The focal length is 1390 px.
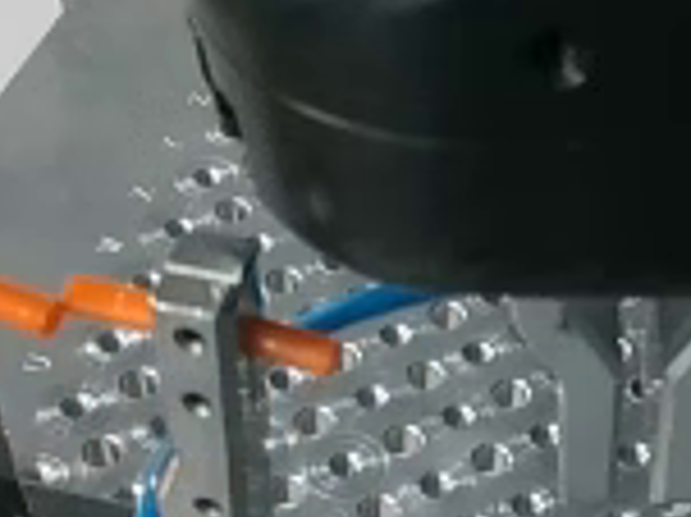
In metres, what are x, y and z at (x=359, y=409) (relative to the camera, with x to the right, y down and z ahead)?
(0.003, 0.033, 0.309)

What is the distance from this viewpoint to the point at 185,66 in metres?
0.400

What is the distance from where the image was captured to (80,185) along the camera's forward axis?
14.32 inches

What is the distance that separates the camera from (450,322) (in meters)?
0.333

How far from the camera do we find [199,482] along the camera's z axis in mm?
111

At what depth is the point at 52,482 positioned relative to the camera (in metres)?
0.297

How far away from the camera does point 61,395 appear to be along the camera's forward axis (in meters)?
0.313

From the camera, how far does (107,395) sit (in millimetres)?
313

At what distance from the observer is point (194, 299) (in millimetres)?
97

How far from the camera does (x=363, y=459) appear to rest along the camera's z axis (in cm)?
30.0
